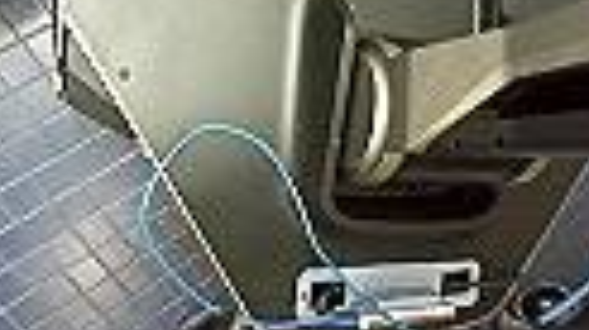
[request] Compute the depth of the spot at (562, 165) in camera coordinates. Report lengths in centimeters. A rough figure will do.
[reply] ~51 centimeters
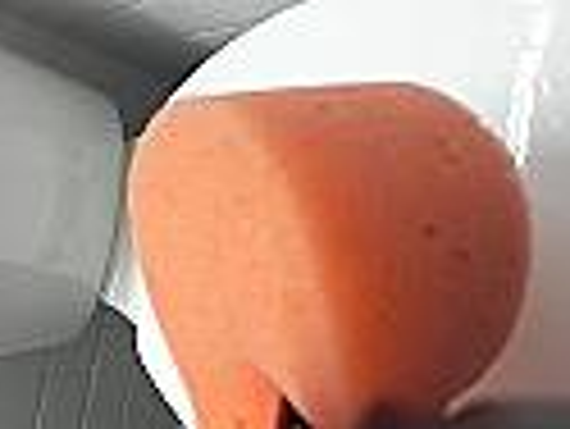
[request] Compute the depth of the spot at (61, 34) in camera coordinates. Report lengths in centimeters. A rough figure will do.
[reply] ~56 centimeters
